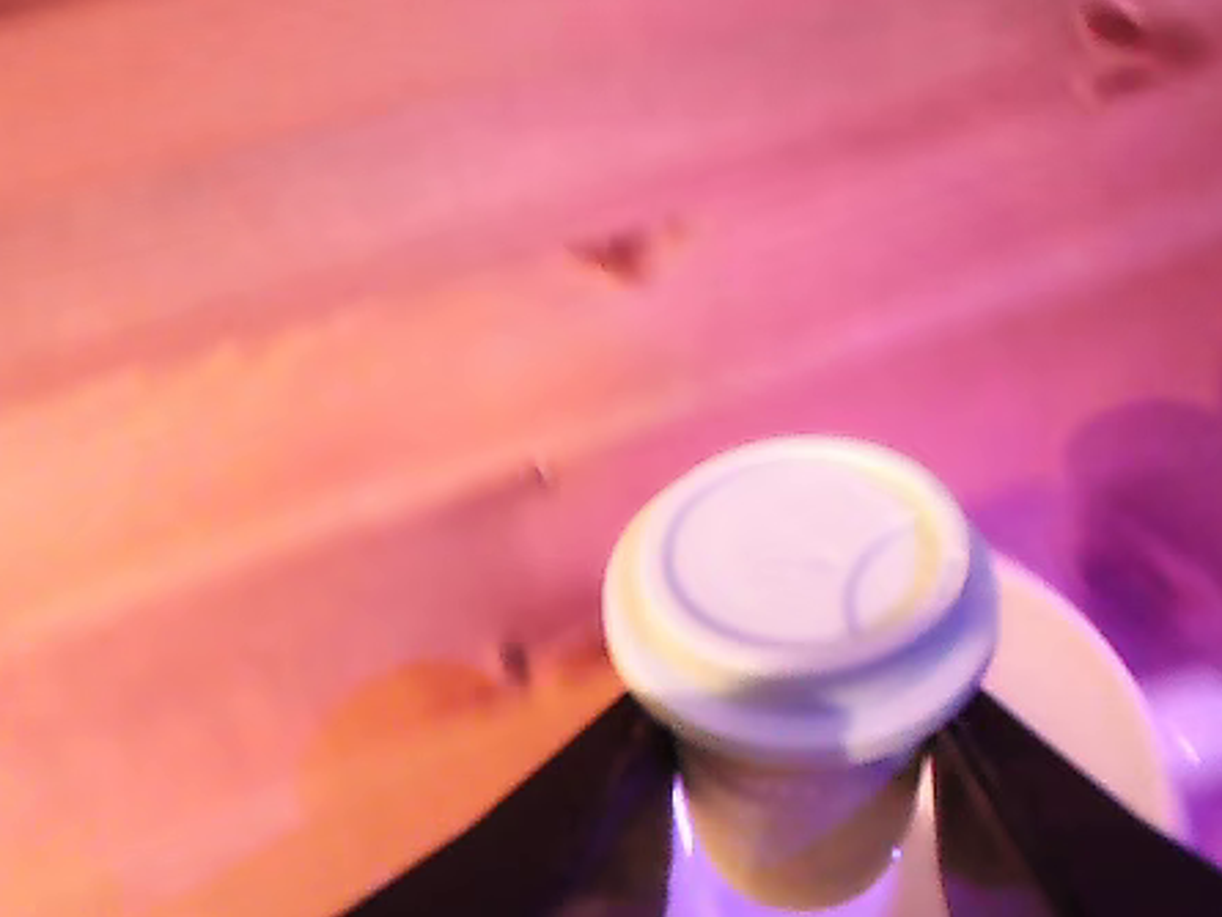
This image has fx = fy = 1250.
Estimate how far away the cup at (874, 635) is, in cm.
10.2
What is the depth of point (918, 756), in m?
0.12
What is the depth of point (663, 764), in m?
0.12
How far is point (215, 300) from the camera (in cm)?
26.7
